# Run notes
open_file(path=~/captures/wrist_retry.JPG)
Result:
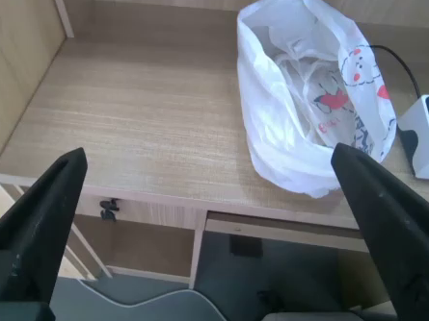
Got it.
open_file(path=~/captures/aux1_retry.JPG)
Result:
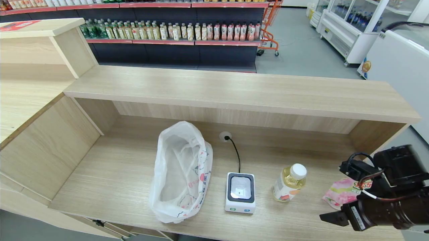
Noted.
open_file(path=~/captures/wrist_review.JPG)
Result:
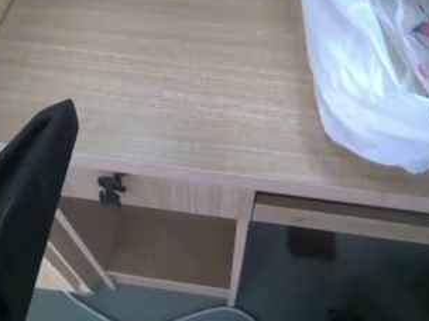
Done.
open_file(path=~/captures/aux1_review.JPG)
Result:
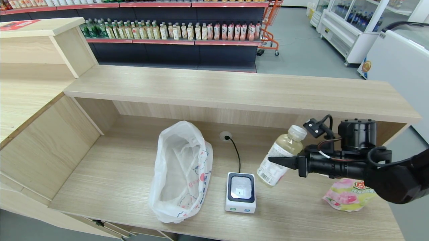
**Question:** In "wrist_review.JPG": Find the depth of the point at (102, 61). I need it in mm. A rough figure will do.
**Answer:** Approx. 490 mm.

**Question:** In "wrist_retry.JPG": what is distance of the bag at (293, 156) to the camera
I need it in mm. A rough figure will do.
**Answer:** Approx. 389 mm.

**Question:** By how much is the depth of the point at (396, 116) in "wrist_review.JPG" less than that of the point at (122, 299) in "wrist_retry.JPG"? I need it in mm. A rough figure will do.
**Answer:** 591 mm.

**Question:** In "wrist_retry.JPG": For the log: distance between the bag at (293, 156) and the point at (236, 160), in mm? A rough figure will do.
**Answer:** Approx. 102 mm.

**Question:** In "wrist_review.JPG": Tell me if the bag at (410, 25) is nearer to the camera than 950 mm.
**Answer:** Yes.

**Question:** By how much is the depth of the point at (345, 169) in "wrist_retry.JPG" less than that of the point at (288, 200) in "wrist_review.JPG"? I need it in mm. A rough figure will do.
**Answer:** 377 mm.

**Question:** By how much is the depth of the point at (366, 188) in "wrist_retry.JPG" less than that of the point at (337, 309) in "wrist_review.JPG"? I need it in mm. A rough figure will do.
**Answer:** 928 mm.

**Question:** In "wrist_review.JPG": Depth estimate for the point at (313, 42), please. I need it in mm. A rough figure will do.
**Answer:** Approx. 443 mm.

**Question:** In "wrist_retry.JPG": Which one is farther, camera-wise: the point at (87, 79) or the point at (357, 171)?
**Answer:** The point at (87, 79).

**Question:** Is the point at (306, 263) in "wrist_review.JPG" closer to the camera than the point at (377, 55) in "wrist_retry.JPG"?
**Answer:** No.

